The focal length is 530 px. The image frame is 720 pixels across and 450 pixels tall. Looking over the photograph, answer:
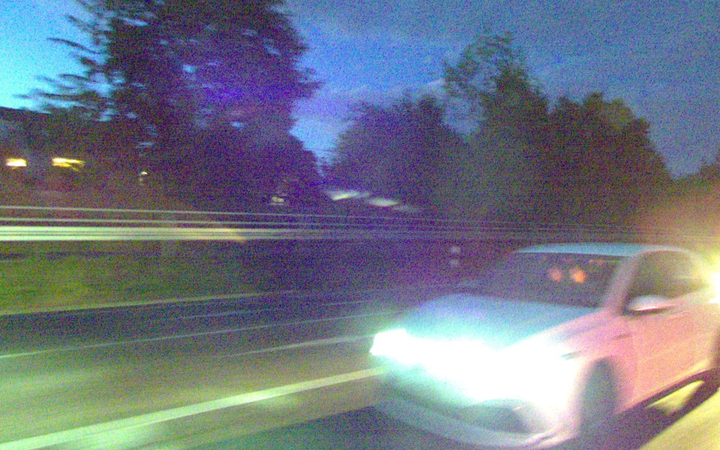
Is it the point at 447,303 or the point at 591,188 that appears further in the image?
the point at 591,188

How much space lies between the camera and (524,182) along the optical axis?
91.9 feet

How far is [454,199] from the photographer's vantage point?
1008 inches

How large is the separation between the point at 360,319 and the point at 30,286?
7103 mm

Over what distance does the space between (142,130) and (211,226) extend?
21899 millimetres

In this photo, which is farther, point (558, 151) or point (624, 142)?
point (624, 142)

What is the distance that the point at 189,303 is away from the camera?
11946 millimetres

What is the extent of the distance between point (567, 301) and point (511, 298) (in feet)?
1.43

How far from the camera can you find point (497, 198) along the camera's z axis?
2745cm

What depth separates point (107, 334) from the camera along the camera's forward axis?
8270 millimetres

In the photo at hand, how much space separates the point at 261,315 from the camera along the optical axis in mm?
10192

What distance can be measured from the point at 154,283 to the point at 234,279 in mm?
2085

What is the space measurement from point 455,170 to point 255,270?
43.6 ft

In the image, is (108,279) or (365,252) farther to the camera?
(365,252)

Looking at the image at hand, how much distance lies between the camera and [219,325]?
903 cm

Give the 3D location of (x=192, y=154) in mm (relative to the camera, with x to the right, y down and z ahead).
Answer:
(-5666, -2314, 18351)

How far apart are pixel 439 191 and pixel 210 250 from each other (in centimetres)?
1292

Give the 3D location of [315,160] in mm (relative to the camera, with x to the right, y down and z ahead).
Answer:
(-3922, -5637, 48045)

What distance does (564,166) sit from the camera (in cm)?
3067

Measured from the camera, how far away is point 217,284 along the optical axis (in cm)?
1322

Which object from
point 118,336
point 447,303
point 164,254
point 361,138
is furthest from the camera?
point 361,138

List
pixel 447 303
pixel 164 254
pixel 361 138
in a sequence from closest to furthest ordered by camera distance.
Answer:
pixel 447 303, pixel 164 254, pixel 361 138

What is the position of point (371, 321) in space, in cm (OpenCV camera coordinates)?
(22, 164, 926)
